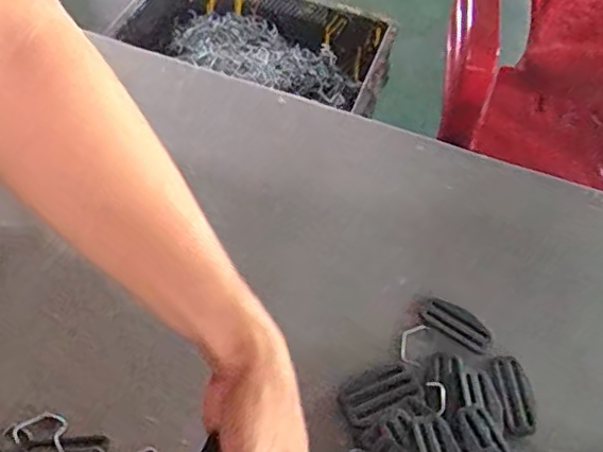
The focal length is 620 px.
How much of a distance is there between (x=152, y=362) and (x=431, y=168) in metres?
0.313

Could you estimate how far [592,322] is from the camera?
1.698 feet

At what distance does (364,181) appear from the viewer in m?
0.591

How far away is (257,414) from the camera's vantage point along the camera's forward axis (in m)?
0.314

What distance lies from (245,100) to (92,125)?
33.8 cm

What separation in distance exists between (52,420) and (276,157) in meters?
0.305

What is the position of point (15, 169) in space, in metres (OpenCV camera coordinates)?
(-0.141, -0.028, 0.306)

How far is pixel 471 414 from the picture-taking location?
1.490 ft

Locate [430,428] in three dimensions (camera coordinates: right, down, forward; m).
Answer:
(0.091, 0.143, 0.440)

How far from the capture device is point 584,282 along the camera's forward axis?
535mm

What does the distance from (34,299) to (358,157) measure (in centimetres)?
31.6

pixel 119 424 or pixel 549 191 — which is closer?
pixel 119 424

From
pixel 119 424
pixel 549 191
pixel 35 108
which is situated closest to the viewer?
pixel 35 108

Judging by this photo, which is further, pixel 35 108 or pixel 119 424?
pixel 119 424

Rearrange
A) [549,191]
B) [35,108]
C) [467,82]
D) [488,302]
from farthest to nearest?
[467,82] → [549,191] → [488,302] → [35,108]

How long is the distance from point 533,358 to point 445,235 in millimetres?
128

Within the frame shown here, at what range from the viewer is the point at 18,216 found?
1.740 ft

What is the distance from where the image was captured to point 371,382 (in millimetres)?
467

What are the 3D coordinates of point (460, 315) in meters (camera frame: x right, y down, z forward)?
(0.129, 0.073, 0.506)

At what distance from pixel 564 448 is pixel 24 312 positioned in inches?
16.65

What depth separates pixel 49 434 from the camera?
431 millimetres

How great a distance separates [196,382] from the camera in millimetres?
449

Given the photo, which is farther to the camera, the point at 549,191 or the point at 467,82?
the point at 467,82
